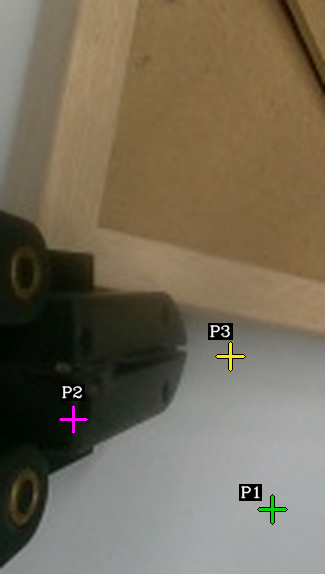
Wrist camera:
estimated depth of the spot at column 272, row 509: 15.0cm
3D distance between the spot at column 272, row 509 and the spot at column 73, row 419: 9.4cm
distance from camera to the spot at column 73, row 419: 7.1cm
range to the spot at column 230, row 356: 14.4cm
